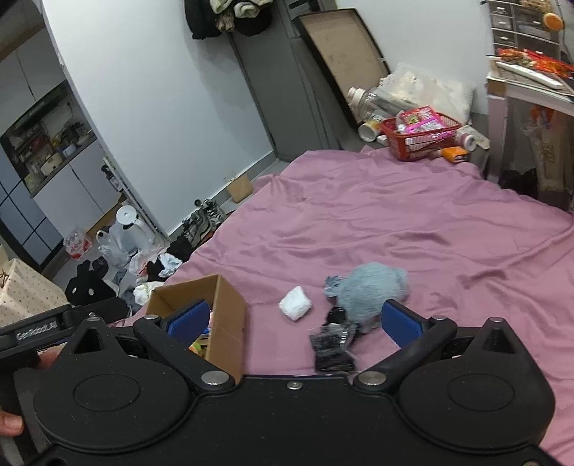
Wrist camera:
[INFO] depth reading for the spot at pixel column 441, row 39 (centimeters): 62.2
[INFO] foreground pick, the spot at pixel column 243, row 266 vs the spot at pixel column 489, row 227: spot at pixel column 489, row 227
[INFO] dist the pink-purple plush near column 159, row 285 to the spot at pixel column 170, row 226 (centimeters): can't see any pink-purple plush
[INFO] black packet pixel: column 332, row 346
